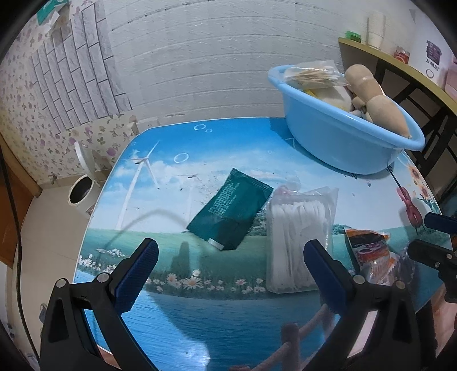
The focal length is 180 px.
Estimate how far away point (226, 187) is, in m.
0.188
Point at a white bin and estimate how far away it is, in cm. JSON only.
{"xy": [81, 191], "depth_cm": 80.1}
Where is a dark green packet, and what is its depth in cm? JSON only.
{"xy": [231, 211], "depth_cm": 17.1}
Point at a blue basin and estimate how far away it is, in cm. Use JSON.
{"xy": [337, 133], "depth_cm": 15.4}
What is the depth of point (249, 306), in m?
0.121
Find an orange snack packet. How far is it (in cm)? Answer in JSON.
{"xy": [371, 251], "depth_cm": 11.2}
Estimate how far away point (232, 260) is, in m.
0.147
